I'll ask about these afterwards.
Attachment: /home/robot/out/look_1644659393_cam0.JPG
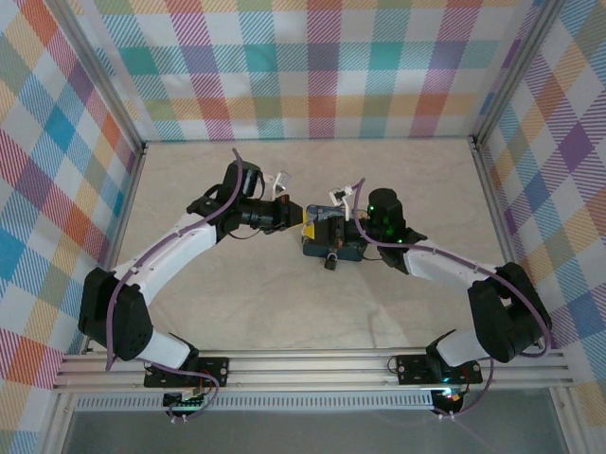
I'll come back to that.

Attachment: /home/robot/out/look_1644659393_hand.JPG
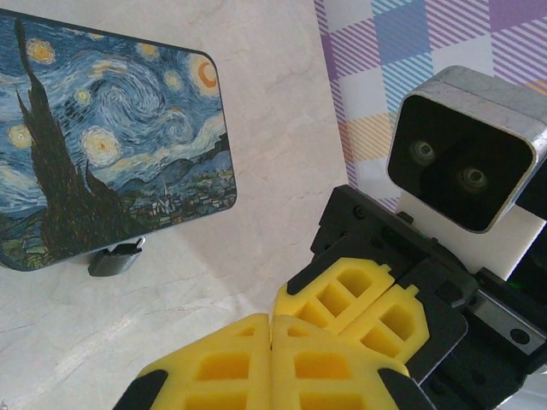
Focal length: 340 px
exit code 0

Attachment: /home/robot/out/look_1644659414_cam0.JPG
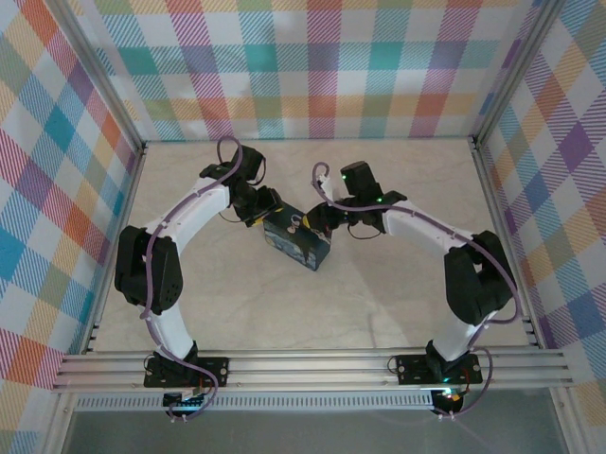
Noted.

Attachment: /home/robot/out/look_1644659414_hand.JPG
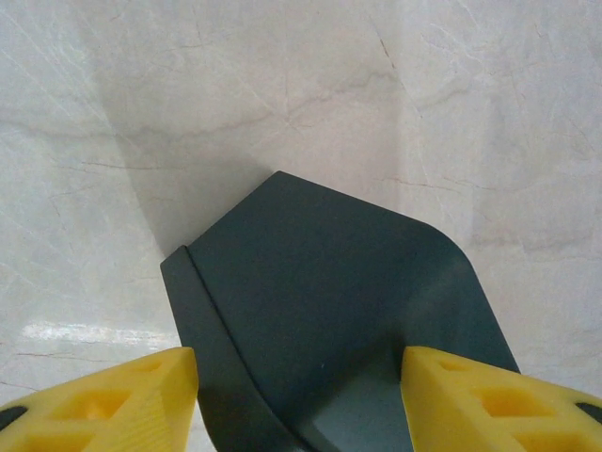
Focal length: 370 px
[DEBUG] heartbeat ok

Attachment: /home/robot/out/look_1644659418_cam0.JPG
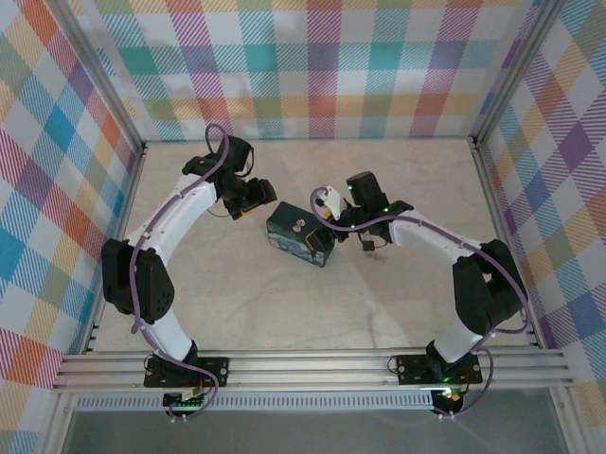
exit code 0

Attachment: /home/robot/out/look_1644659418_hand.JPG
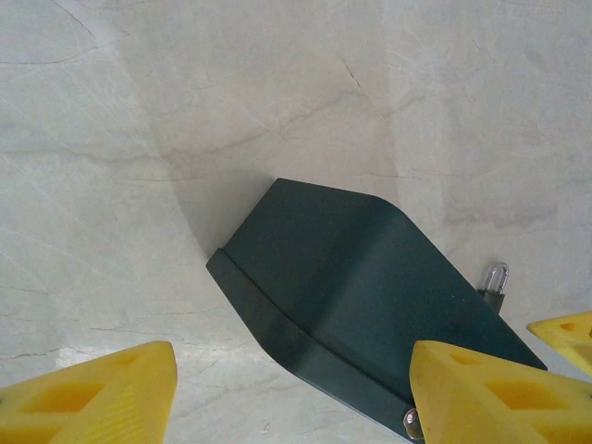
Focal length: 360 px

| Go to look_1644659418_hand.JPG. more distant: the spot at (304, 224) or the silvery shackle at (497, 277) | the silvery shackle at (497, 277) |
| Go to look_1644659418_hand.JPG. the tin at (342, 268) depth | 14.1 cm |
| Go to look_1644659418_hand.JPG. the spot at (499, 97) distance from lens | 31.5 cm |
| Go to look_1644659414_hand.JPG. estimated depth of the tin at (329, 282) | 10.0 cm |
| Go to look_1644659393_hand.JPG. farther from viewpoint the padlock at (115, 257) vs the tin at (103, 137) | the padlock |
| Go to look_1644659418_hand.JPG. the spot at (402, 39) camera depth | 26.7 cm |
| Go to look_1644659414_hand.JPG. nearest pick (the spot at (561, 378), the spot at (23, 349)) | the spot at (23, 349) |
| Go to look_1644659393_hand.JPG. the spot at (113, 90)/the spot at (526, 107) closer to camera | the spot at (526, 107) |
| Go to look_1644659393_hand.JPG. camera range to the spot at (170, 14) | 33.6 cm |
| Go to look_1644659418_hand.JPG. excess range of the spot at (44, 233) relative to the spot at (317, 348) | 7.0 cm |
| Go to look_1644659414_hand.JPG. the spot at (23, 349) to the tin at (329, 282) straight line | 16.3 cm |
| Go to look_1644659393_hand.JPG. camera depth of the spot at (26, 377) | 22.5 cm |
